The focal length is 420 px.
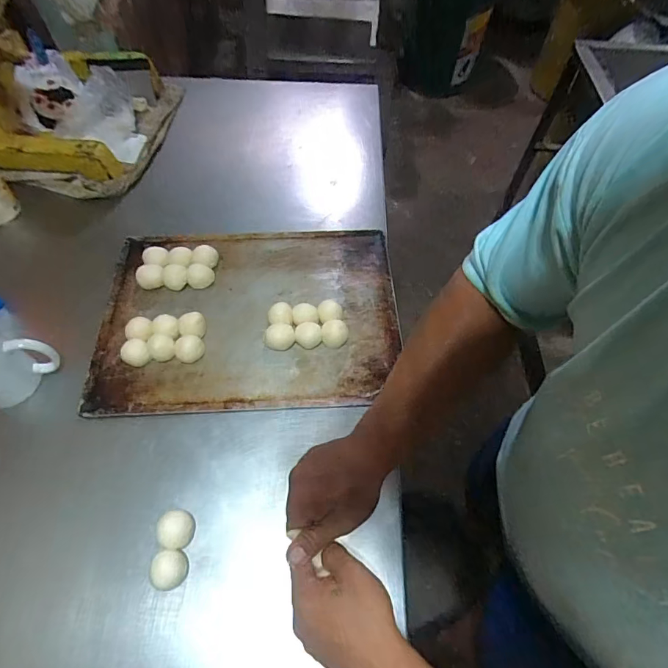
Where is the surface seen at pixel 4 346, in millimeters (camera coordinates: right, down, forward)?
(-412, 15, 530)

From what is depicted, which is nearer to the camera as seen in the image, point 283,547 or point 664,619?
point 664,619

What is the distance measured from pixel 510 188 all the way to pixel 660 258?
1.688m

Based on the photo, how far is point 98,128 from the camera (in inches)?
32.44

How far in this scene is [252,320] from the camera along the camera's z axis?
2.165ft

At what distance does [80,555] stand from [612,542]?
0.541 metres

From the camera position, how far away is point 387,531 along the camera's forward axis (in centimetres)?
49.7

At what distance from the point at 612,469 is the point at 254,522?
40.0cm

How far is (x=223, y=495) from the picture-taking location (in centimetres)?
52.9

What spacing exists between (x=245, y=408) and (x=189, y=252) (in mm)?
278

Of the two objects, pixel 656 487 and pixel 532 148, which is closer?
pixel 656 487

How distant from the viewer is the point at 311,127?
0.926 meters

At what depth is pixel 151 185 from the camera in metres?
0.842

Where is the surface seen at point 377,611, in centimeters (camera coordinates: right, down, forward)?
(3.6, 22.8, 34.7)

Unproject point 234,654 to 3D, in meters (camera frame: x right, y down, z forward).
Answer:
(-0.105, 0.339, 0.448)

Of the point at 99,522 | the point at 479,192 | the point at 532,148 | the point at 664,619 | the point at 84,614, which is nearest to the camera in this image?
the point at 664,619

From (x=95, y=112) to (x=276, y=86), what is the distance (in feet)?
1.333

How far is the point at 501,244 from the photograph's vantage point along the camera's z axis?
38.5 cm

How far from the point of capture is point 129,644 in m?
0.451

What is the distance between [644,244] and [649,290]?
0.089 ft

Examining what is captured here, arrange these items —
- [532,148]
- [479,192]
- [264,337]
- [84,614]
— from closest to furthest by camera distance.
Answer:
[84,614] < [264,337] < [532,148] < [479,192]

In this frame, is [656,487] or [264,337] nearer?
[656,487]

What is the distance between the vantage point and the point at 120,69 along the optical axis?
86.7 cm
